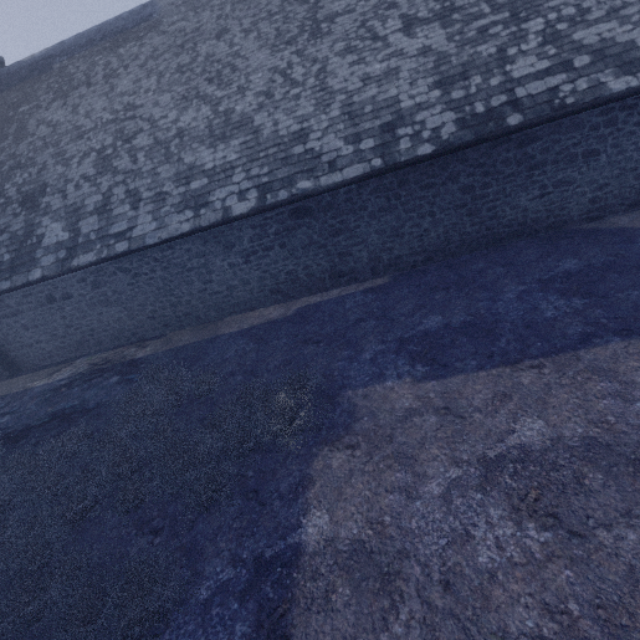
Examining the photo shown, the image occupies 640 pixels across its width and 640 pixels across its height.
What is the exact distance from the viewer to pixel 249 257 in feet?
36.6

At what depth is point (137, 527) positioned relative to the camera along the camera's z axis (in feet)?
22.4

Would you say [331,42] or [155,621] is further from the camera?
[331,42]

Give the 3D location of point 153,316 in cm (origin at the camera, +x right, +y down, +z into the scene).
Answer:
(-509, -16, 1266)

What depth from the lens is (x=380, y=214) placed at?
1002cm

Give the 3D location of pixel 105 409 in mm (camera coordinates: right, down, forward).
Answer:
(-5283, 2176, 10370)

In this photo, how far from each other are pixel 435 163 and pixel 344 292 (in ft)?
13.3

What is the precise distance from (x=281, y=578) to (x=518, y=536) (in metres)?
2.95

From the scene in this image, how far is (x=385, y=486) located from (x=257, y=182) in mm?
7959

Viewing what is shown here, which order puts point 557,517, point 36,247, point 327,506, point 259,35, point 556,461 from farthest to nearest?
point 36,247 > point 259,35 > point 327,506 > point 556,461 > point 557,517

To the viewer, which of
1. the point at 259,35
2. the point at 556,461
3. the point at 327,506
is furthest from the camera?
the point at 259,35

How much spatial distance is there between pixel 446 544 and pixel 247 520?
115 inches

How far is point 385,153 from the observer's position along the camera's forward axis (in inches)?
365

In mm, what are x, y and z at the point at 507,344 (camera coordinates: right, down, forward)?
(3454, 439, 7104)

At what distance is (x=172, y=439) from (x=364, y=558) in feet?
14.6

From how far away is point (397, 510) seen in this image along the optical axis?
5392mm

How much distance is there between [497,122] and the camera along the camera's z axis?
852 cm

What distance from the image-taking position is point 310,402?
7.80 metres

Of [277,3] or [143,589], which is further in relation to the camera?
[277,3]

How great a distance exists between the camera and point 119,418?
30.3 ft

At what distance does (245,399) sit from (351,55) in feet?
30.2

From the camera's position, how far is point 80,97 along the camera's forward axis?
13.3m

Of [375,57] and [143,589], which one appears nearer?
[143,589]
